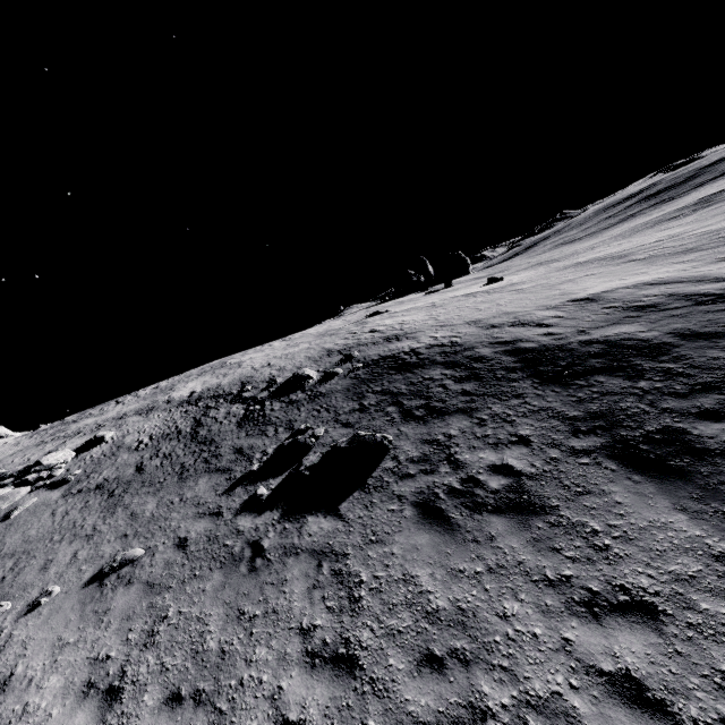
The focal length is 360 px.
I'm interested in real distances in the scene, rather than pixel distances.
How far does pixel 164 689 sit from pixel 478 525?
599cm

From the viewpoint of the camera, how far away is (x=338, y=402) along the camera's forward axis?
14.6m

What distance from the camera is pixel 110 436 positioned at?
18.0 meters

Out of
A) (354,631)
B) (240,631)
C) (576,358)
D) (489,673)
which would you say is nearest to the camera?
(489,673)

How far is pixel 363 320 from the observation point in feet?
125

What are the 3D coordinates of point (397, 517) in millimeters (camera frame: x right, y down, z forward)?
(750, 3358, 7871)

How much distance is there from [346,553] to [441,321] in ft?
51.6

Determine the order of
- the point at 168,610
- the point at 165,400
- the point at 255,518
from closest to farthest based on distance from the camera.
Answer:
the point at 168,610 < the point at 255,518 < the point at 165,400

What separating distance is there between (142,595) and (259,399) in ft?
34.1

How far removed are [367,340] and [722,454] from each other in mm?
16589

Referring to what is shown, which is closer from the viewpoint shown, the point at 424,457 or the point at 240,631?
the point at 240,631

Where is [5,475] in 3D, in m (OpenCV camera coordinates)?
(-15.38, 4.85, 15.60)

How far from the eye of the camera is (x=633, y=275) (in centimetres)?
1777

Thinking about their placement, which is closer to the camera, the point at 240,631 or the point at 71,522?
the point at 240,631

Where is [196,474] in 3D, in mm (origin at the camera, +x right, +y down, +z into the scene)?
(-5737, 3857, 12531)

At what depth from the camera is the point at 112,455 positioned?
16.0 meters

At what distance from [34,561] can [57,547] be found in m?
0.54

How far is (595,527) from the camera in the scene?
20.0 feet

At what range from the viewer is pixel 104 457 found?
1609 cm

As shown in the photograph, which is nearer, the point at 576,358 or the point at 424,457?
the point at 424,457

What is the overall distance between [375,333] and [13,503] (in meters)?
18.3

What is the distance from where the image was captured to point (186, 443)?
15234 mm

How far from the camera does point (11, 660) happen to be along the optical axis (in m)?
7.32
